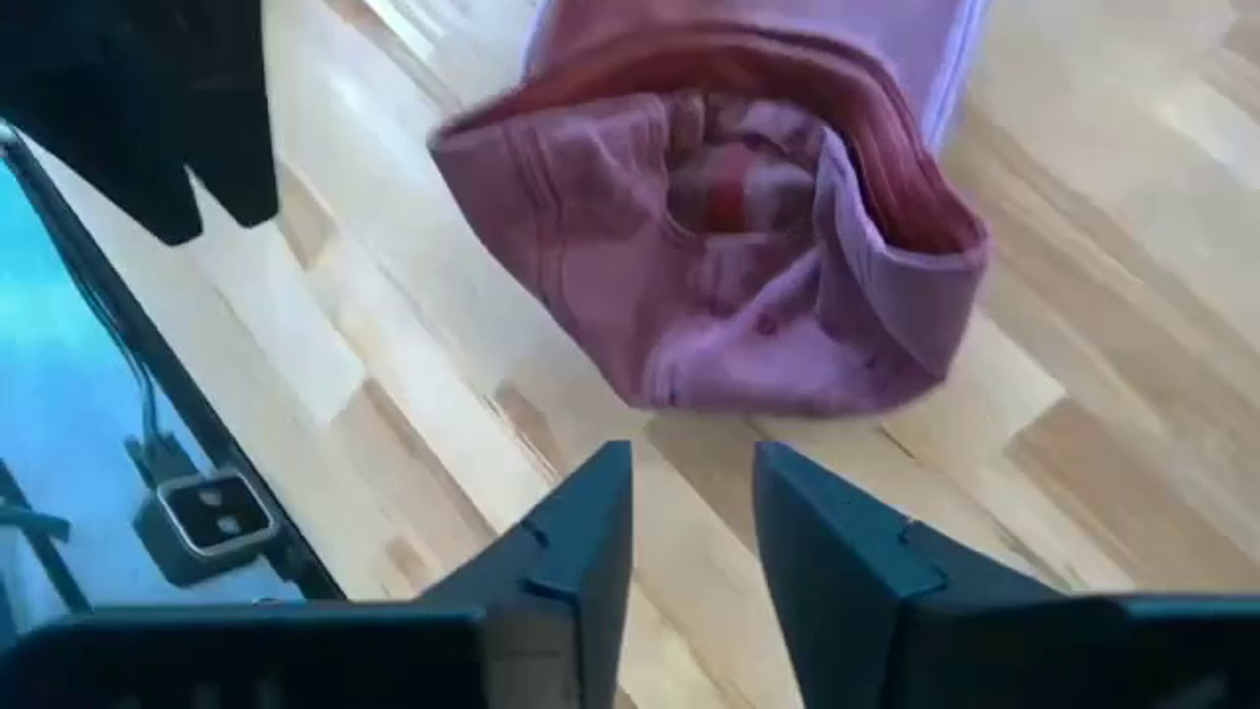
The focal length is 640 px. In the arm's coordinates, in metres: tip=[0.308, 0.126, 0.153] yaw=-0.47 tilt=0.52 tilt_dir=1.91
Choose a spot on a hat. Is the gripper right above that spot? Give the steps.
Hat: at (729, 257)
Going straight down, the gripper lands at: (808, 405)
Offset right in the image ≈ -0.034 m
Offset up in the image ≈ 0.057 m
Image right, in the arm's axes = (cos(yaw), sin(yaw)) = (cos(-0.47), sin(-0.47)) = (0.892, -0.453)
Image up, in the arm's axes = (-sin(yaw), cos(yaw)) = (0.453, 0.892)
Move = offset right × image right + offset up × image up = -0.034 × (0.892, -0.453) + 0.057 × (0.453, 0.892) = (-0.005, 0.066) m
New position = tip + move = (0.308, 0.126) + (-0.005, 0.066) = (0.303, 0.192) m
Distance to move = √((-0.005)² + 0.066²) = 0.066 m
Lined up (within 0.02 m)? 0.066 ≥ 0.02, so no
